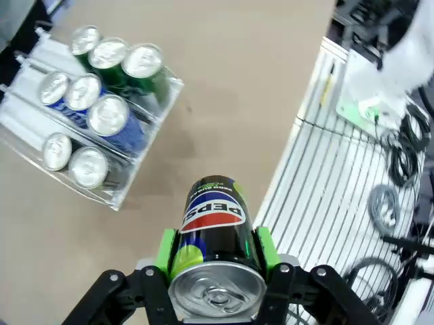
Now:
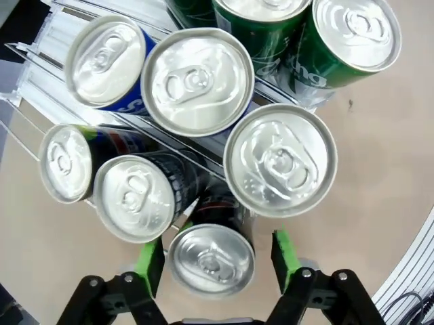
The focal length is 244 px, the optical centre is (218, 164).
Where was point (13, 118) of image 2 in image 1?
out of view
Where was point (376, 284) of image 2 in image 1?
hidden
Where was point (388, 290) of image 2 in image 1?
hidden
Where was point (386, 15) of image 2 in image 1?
[158, 52]
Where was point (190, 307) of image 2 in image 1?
[103, 261]
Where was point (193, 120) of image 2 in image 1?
[80, 105]
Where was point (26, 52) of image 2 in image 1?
[4, 92]
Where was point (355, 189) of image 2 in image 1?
[200, 161]
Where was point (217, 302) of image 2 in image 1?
[120, 254]
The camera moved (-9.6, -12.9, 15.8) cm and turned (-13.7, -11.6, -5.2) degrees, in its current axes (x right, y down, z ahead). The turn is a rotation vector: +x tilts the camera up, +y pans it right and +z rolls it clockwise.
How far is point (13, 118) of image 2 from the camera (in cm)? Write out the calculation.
Same point in image 1: out of view, so can't triangulate
Estimated depth ~ 27.6 cm
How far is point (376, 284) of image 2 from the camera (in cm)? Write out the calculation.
Same point in image 1: hidden, so can't triangulate
Estimated depth ~ 25.3 cm
